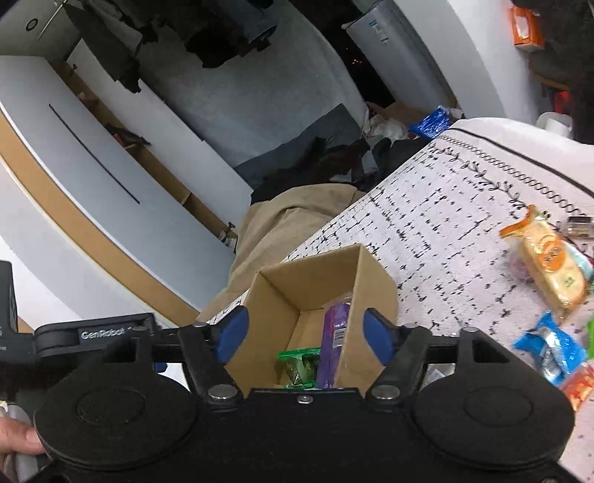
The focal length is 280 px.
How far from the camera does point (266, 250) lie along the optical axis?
69.1 cm

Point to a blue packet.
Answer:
(550, 346)

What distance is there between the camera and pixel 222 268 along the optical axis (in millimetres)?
1433

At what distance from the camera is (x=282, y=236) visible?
2.346ft

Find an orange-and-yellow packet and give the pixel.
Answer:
(550, 260)

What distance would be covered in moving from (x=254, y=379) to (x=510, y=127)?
50.3 centimetres

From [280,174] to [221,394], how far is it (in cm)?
169.1

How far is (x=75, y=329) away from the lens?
0.11 m

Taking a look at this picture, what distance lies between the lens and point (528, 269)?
0.577ft

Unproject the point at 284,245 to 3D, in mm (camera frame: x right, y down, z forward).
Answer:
(-48, 0, 680)

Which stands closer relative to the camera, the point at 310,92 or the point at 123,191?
the point at 123,191

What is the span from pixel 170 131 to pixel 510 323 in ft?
6.10

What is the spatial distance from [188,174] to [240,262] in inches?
43.54

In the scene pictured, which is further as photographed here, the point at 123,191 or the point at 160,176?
the point at 160,176

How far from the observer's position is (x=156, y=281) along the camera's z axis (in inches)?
37.48

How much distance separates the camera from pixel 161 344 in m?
0.08

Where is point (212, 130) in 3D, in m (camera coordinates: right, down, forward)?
(-0.612, -0.763, 1.678)

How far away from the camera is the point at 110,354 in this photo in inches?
2.59

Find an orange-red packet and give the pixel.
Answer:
[579,386]

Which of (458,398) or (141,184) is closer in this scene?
(458,398)
